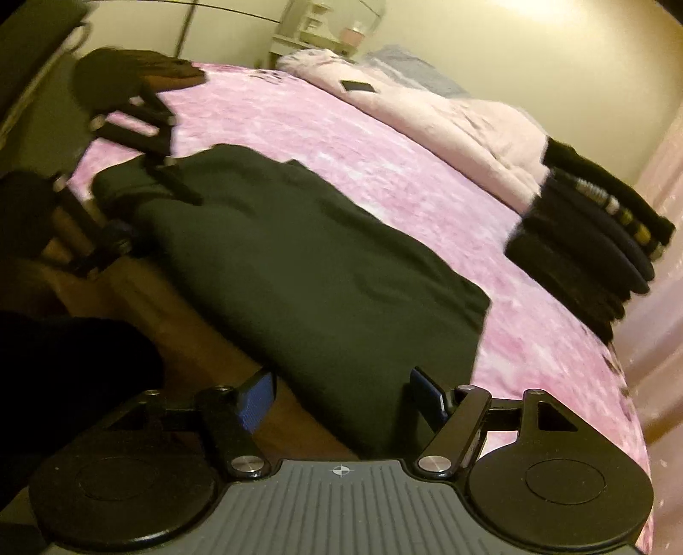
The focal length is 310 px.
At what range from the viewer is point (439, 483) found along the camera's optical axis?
5.0 cm

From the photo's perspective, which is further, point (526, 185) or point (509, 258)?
point (526, 185)

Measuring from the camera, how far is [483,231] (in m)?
0.623

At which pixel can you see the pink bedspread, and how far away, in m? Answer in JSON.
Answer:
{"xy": [341, 141], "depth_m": 0.618}

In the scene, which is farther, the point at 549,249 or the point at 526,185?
the point at 526,185

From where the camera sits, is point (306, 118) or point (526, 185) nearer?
point (306, 118)

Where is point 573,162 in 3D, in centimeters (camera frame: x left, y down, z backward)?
(-50.6, -26.8, -48.5)

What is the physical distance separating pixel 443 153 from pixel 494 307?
850mm

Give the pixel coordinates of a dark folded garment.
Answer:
(299, 264)

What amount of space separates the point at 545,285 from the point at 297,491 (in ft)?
2.262

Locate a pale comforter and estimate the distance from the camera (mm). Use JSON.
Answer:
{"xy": [448, 115], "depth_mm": 1140}

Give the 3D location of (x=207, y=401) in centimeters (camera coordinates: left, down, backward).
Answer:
(3.6, 3.2, -8.0)

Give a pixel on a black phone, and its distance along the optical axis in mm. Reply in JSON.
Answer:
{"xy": [359, 86], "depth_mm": 1043}

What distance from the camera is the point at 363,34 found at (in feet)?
5.037

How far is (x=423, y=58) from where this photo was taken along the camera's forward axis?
157.5cm

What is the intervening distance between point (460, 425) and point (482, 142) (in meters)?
1.378

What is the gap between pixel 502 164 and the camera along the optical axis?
1098 millimetres

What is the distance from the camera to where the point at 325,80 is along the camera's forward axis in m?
1.027

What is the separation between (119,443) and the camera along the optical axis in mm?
53

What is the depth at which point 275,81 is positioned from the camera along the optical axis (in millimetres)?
837

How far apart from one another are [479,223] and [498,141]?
31.45 inches
